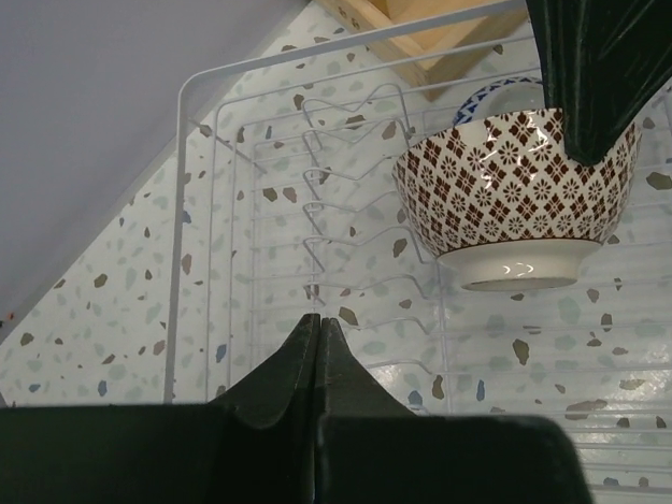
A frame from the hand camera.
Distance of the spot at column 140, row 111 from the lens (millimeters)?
Somewhere near 462 mm.
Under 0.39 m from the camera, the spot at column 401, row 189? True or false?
True.
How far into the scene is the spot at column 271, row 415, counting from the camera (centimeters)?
It's 6.7 cm away.
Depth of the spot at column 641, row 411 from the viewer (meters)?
It's about 0.301 m away.
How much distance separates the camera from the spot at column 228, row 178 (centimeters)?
Somewhere near 45.5 cm.
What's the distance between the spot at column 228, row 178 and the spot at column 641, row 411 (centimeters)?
Best guess: 42.3 cm.
